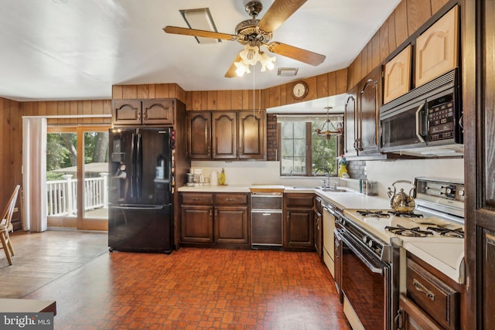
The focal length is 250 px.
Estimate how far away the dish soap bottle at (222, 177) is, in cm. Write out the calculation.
Opposite edges: (222, 168), (223, 185)
Actual size ≈ 29.4 cm
Apparent size = √((223 - 222)² + (185 - 168)²) = 17 px
Distance = focal length × actual size / apparent size = 250 × 29.4 / 17 = 432.4 cm
